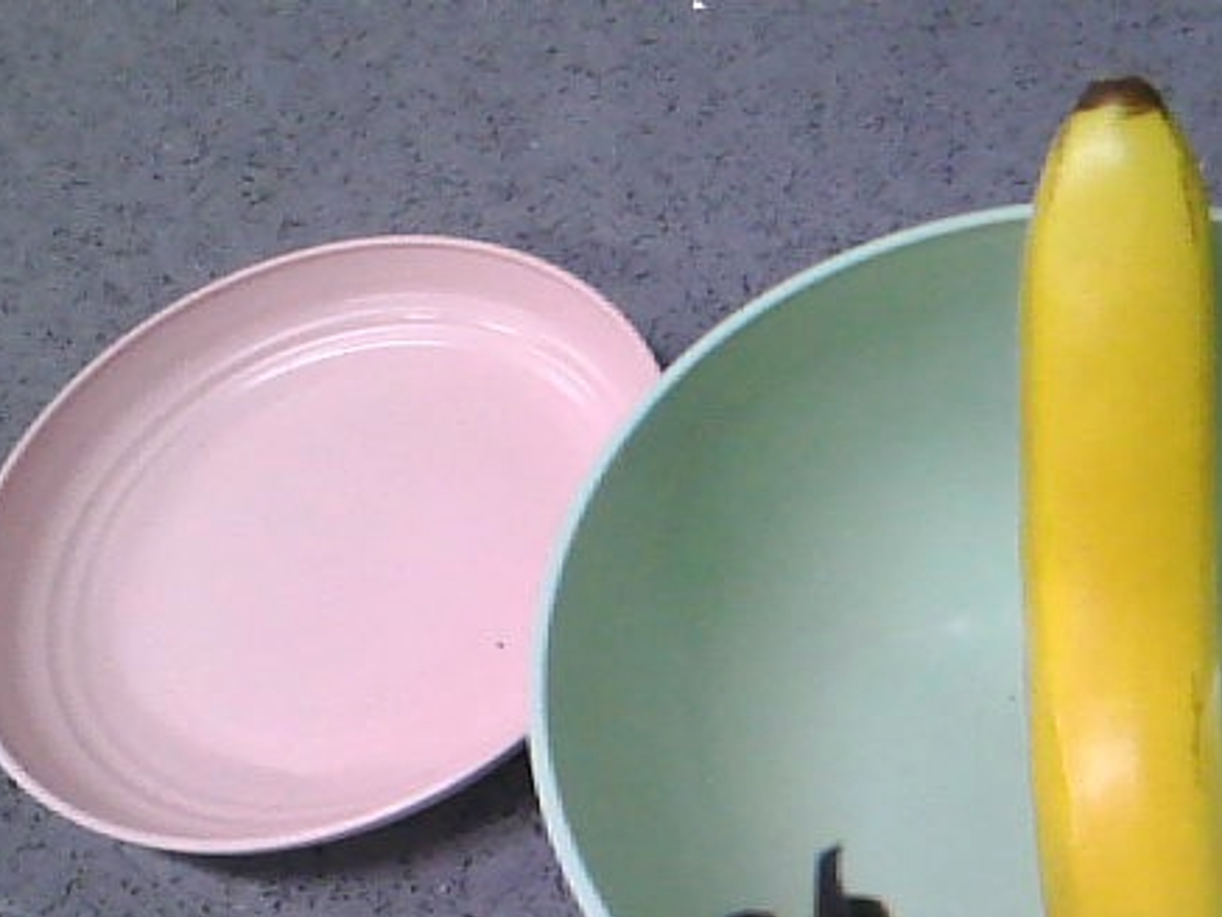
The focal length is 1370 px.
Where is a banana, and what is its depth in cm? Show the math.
Position in the image: (1117, 266)
Edges: (1027, 621), (1217, 614)
Size in the image = √((1217 − 1027)² + (621 − 614)²) = 190 px
Physical size ≈ 3.8 cm
Depth = focal length × physical size ÷ size in the image = 1370 × 3.8 ÷ 190 = 27.4 cm
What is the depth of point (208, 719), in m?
0.364
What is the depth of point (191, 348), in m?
0.415
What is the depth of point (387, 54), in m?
0.508
